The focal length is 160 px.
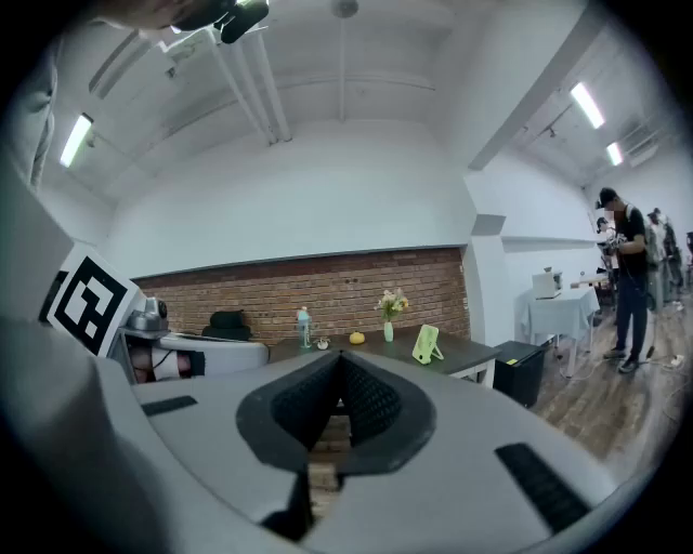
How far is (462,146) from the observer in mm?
1156

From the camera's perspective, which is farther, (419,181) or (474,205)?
(419,181)

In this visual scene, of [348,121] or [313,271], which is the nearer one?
[313,271]

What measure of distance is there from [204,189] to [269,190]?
887mm

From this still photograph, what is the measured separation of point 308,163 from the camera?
1418 mm

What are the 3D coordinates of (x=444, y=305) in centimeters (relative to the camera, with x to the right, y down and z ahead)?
(92.0, 31.1, 134.3)

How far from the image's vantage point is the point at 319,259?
1.411 meters

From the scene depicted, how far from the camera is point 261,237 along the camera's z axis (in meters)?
1.300

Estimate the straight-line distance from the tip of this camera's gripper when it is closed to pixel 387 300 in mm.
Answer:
928

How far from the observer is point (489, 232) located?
1.222m

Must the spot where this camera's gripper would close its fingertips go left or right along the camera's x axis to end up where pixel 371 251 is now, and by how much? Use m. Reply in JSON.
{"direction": "right", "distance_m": 0.240}

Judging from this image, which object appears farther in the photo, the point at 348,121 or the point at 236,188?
the point at 348,121

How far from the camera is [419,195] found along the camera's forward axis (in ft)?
4.476

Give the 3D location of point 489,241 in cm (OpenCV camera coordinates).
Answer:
(137.7, -28.2, 122.7)

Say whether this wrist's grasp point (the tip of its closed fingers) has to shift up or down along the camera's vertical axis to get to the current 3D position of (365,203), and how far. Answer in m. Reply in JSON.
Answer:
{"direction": "up", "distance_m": 0.639}

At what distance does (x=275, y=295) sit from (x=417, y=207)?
1.487 meters

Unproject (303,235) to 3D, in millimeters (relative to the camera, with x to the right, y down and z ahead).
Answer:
(-327, -298, 1301)

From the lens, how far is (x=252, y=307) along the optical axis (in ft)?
4.411

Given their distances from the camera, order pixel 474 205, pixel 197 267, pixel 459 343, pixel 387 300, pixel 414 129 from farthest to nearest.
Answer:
pixel 414 129
pixel 197 267
pixel 474 205
pixel 387 300
pixel 459 343

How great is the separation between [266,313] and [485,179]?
7.935ft

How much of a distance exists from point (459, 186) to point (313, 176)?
1380 mm

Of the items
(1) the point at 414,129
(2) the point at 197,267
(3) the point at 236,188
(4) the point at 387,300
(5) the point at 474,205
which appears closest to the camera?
(4) the point at 387,300

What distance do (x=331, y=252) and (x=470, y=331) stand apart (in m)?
1.504

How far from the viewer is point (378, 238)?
129.7cm

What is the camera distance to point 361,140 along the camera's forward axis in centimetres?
147.6

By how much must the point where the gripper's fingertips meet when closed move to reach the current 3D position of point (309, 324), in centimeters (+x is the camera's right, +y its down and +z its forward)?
(-22.6, 30.0, 95.5)

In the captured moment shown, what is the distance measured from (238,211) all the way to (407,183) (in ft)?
5.313
